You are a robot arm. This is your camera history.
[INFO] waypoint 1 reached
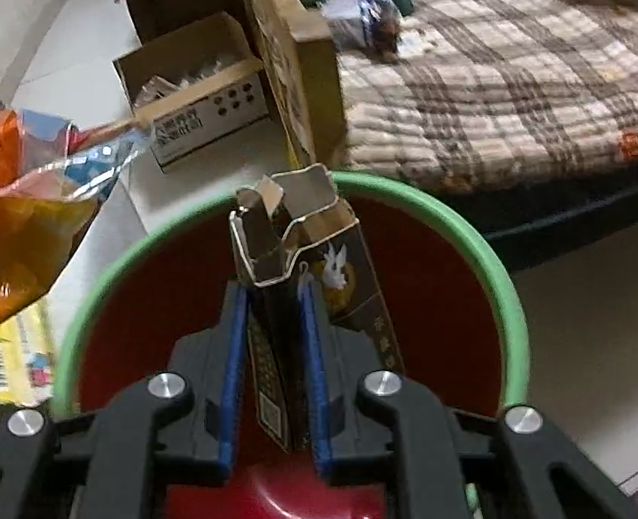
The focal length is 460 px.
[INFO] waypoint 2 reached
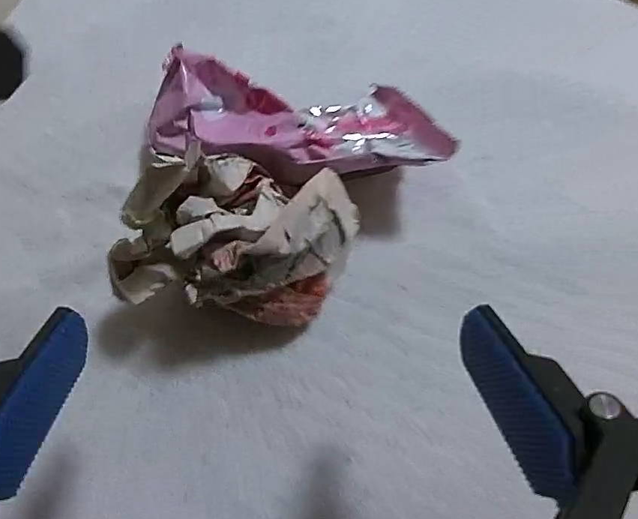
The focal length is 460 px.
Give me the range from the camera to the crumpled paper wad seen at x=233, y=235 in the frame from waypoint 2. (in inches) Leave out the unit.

5.9

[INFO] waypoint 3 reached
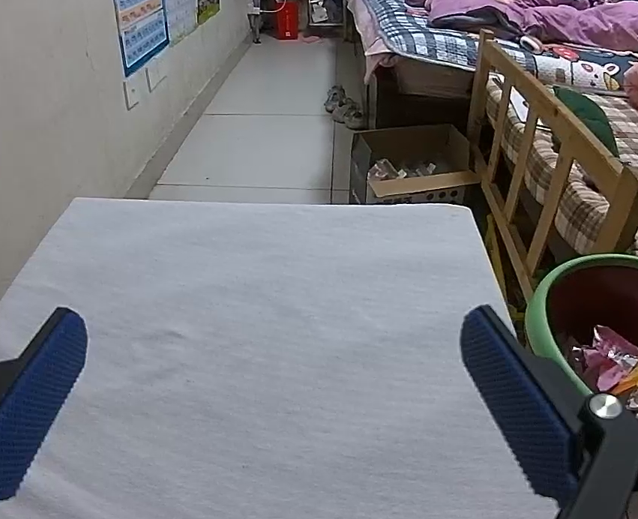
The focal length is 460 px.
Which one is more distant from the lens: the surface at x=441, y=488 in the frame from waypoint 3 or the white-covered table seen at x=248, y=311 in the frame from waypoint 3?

white-covered table seen at x=248, y=311 in the frame from waypoint 3

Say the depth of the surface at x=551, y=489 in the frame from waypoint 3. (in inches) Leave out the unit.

3.0

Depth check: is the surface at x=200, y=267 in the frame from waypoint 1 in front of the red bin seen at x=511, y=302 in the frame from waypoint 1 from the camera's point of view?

No

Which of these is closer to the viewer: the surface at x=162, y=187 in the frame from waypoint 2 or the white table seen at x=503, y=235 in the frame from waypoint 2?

surface at x=162, y=187 in the frame from waypoint 2

